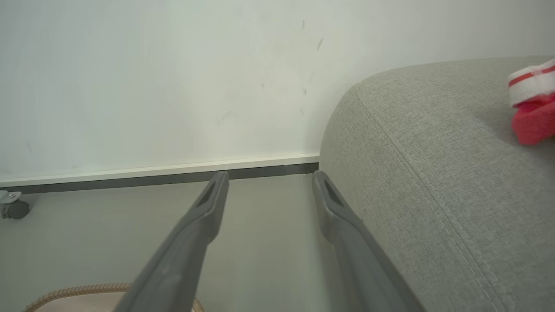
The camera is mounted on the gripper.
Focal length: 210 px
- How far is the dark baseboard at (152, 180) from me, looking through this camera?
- approximately 0.648 m
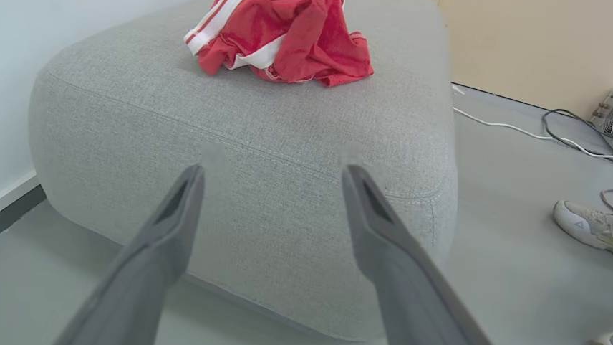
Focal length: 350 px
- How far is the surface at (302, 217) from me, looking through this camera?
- approximately 0.370 m
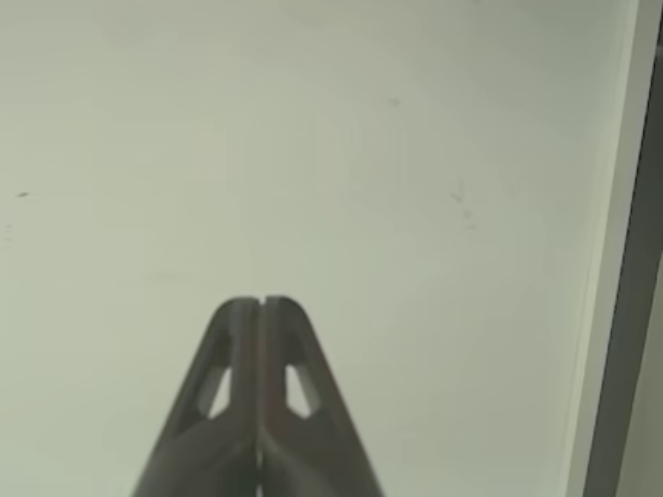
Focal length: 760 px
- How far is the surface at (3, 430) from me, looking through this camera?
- approximately 0.687 m
